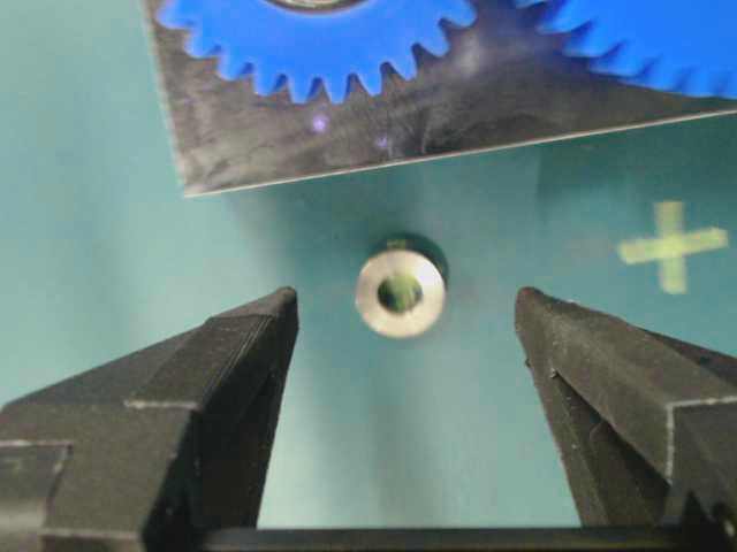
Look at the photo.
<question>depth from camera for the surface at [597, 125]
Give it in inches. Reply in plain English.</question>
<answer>Measured from the camera, the surface at [597, 125] is 6.4 in away.</answer>
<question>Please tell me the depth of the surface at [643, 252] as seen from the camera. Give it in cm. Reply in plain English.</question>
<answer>The range from the camera to the surface at [643, 252] is 19.5 cm.</answer>
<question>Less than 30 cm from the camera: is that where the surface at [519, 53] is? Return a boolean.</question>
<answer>true</answer>
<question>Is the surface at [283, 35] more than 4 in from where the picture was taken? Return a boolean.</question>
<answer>true</answer>
